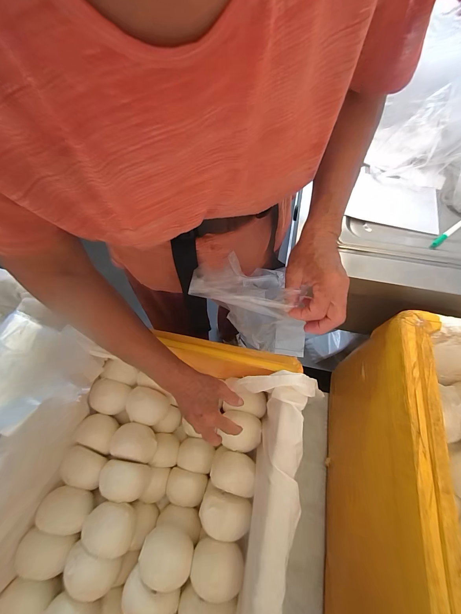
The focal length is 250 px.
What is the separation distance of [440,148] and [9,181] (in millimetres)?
729

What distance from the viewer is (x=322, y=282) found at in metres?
0.28

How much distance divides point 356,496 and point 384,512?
99 mm

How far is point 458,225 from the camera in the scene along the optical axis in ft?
1.53

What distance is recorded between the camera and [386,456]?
349 millimetres

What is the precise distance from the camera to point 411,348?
1.192 ft

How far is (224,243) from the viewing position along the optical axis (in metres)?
0.33

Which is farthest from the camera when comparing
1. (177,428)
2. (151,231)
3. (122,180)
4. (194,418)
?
(177,428)

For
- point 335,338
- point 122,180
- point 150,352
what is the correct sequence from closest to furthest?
1. point 122,180
2. point 150,352
3. point 335,338

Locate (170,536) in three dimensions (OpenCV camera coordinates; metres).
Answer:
(-0.104, 0.399, 0.439)

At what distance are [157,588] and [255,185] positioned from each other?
0.58 meters

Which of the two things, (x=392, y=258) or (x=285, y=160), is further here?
(x=392, y=258)

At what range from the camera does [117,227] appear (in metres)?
0.24

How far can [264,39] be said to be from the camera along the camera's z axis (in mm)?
147

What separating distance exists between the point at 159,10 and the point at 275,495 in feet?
1.54

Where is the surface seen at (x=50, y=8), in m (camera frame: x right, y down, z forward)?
(-0.083, -0.137, 0.116)

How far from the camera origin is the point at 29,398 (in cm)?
40.1

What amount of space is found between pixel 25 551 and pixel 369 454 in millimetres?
590

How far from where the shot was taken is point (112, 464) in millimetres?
479

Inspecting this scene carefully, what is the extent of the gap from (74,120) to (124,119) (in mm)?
29

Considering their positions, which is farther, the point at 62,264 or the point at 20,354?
the point at 20,354

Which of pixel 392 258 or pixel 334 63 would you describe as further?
pixel 392 258

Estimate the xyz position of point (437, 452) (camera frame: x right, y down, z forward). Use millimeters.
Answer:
(244, 172, 297)
